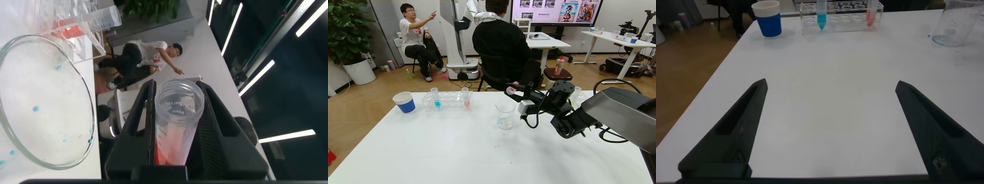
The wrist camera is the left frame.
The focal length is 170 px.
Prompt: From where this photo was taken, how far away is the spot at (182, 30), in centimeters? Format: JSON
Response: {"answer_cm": 337.1}

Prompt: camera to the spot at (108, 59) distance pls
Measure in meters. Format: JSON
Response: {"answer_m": 2.173}

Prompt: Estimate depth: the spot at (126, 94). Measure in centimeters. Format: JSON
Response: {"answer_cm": 202.6}

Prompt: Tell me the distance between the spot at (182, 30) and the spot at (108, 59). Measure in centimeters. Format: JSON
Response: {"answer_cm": 183.7}

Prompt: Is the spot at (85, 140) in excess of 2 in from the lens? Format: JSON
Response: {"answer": true}

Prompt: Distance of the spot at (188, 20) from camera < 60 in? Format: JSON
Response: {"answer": false}

